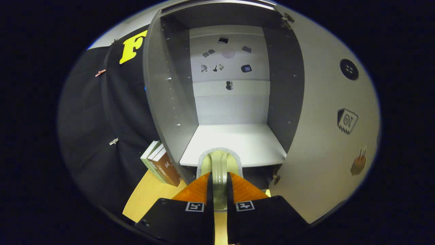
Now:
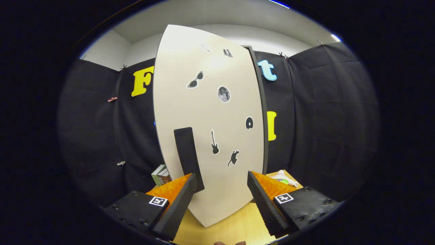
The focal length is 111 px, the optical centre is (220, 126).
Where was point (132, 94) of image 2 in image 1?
[120, 62]
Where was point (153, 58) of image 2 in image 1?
[147, 25]
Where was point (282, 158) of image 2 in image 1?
hidden
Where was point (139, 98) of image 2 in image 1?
[128, 65]
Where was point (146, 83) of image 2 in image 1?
[137, 47]
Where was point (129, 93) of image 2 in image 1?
[118, 62]
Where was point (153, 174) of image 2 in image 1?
[142, 157]
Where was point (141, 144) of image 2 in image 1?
[132, 116]
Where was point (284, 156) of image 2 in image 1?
hidden
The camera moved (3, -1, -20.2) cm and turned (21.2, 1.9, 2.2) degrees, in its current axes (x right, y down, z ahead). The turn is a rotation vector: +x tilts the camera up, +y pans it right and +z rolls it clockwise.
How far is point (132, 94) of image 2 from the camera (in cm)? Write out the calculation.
Same point in image 1: (120, 62)
Lens distortion: too large to triangulate
Depth by eye ~ 77.3 cm
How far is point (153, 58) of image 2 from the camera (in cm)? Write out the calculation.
Same point in image 1: (147, 25)
Lens distortion: too large to triangulate
Depth by eye ~ 76.3 cm
